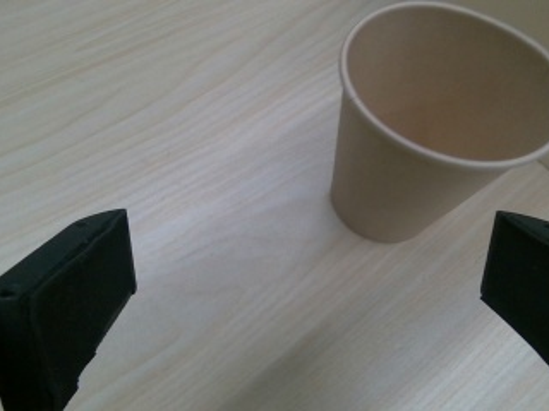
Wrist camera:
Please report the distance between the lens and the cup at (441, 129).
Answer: 0.18 m.
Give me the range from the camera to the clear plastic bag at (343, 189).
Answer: No clear plastic bag in view.
